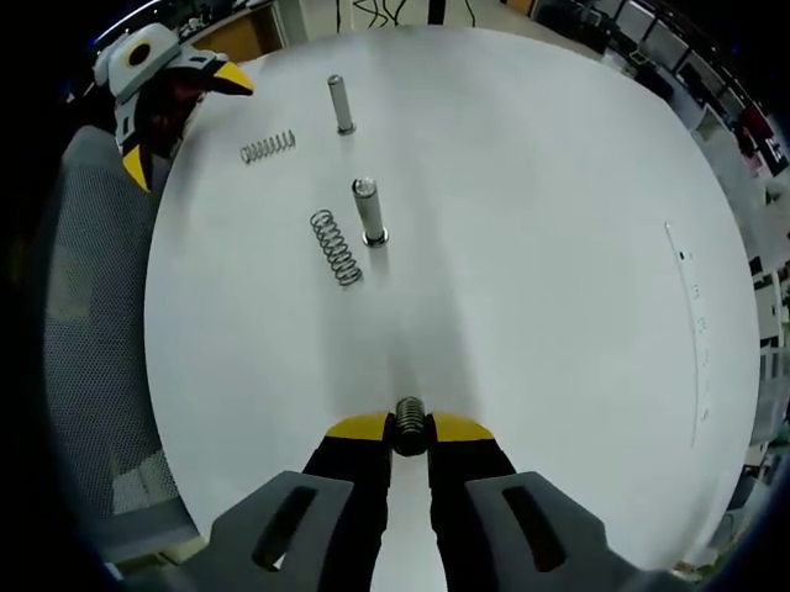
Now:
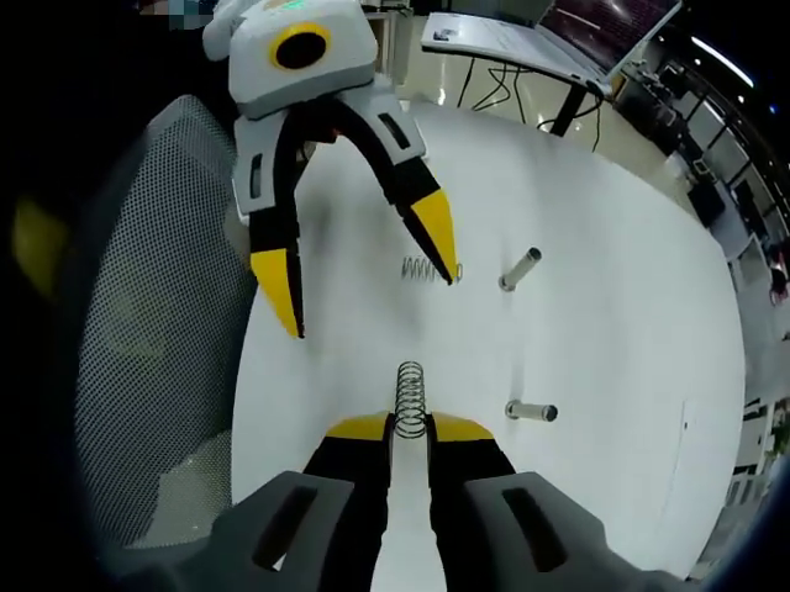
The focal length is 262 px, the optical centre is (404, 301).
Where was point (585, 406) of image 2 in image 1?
[495, 219]
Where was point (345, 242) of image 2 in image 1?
[205, 167]
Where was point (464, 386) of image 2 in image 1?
[308, 229]
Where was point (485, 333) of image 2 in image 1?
[325, 174]
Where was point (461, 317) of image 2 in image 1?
[297, 171]
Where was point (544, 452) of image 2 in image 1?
[448, 285]
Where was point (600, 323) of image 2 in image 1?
[486, 135]
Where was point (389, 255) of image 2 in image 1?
[236, 157]
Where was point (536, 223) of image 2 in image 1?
[382, 80]
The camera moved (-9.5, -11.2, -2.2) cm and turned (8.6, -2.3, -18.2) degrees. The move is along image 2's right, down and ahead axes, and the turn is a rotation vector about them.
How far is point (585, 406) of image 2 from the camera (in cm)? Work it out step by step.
Match in image 1: (495, 219)
Lens distortion: too large to triangulate
Depth by eye ≈ 19.8 cm
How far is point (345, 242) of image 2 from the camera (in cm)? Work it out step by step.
Match in image 1: (205, 167)
Lens distortion: too large to triangulate
Depth by eye ≈ 24.1 cm
